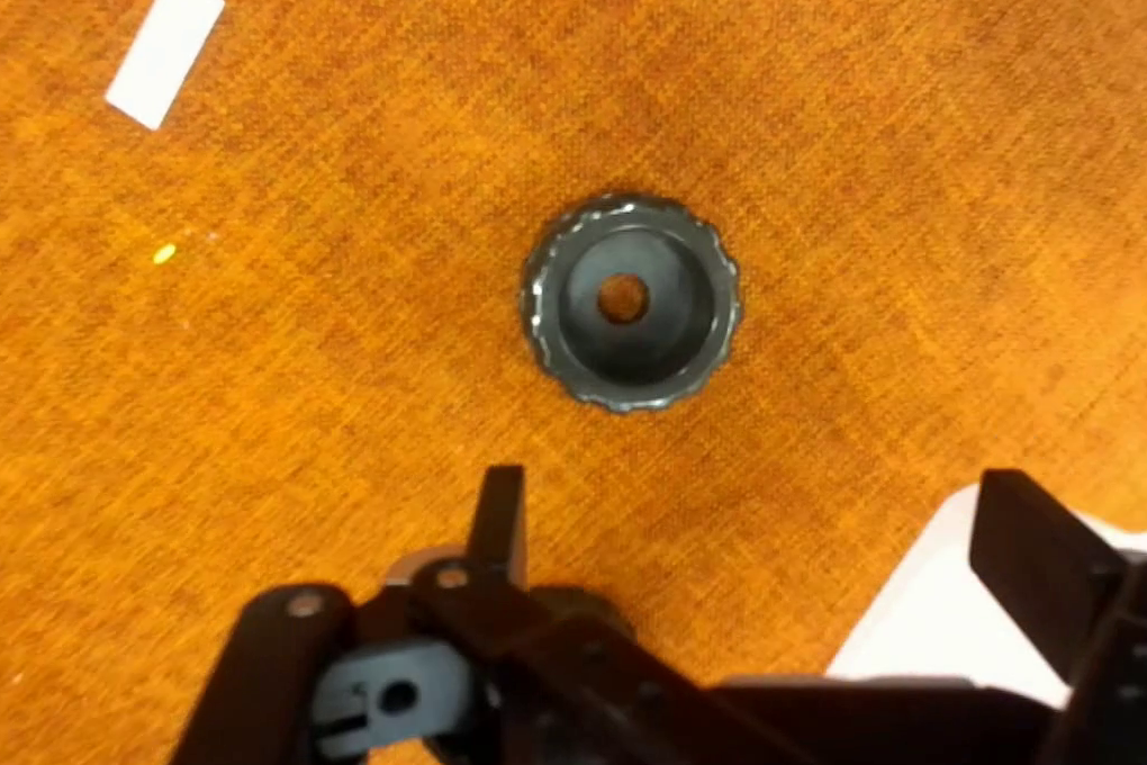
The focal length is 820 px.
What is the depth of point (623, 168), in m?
0.235
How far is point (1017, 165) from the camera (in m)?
0.253
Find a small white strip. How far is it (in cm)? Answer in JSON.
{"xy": [162, 55], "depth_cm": 21.1}
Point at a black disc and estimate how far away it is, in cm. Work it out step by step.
Location: (545, 308)
Opposite edges: (522, 303), (740, 303)
Span in pixels = 740 - 522 = 218 px
Actual span ≈ 6.2 cm
Distance = focal length * actual span / span in pixels = 820 * 6.2 / 218 = 23.3 cm
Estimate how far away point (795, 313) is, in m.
0.252
